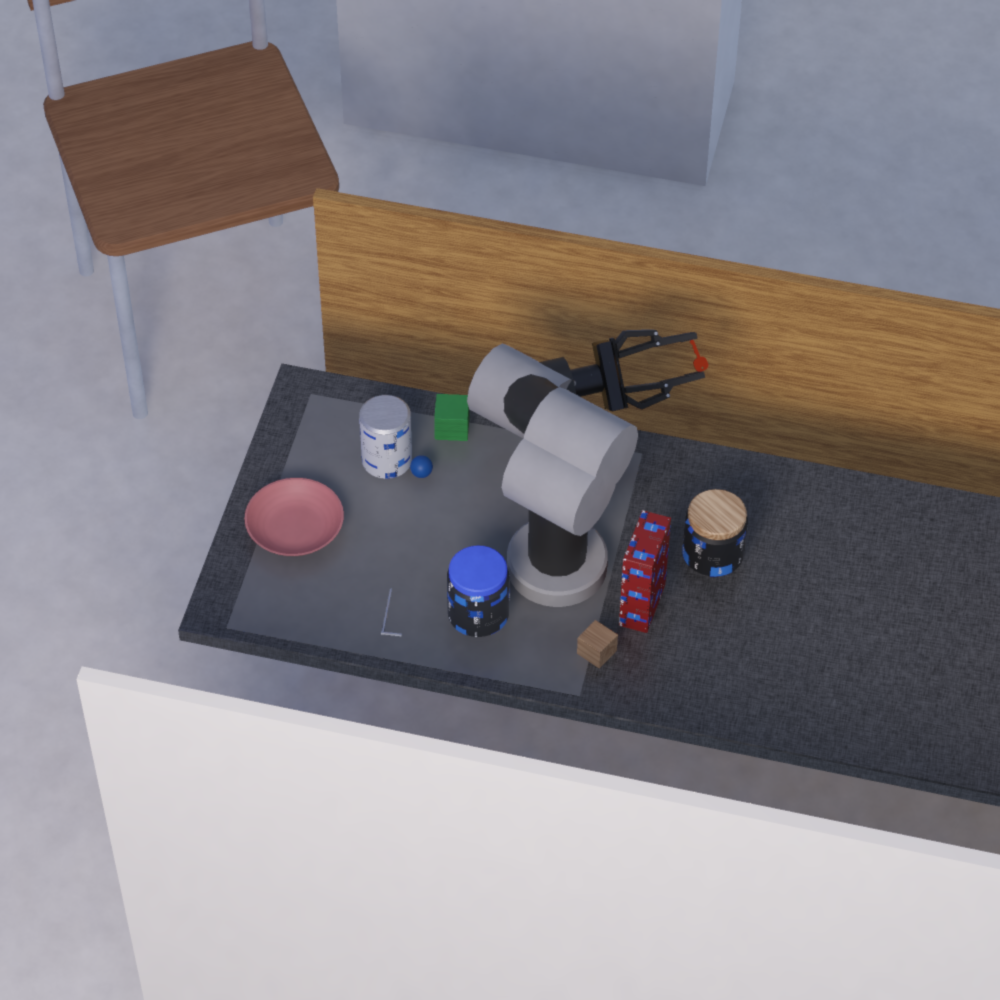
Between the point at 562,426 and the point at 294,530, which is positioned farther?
the point at 294,530

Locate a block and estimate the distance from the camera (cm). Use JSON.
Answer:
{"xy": [597, 644], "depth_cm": 376.0}

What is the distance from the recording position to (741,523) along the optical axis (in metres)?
3.817

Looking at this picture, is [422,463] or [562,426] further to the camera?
[422,463]

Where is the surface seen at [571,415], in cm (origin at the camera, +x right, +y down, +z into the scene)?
(9.7, -11.4, 369.0)

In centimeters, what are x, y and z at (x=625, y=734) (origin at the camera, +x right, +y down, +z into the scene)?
(21.1, 39.3, 457.1)

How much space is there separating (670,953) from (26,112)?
262.8 centimetres

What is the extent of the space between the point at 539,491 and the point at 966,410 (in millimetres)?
844

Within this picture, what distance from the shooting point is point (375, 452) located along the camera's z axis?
3942 millimetres

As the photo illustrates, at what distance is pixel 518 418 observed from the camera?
3837 millimetres

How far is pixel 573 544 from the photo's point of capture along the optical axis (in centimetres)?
378.9

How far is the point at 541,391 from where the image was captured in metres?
3.818

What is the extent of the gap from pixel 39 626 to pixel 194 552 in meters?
0.303

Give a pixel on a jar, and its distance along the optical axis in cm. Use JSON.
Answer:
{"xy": [478, 591], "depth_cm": 373.1}

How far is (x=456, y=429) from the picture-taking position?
13.173ft

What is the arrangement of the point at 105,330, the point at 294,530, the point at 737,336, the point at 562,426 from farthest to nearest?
the point at 105,330 → the point at 737,336 → the point at 294,530 → the point at 562,426

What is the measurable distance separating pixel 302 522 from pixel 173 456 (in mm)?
1058

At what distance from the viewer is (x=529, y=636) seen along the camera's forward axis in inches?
150.25

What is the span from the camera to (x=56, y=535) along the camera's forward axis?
4.829 meters
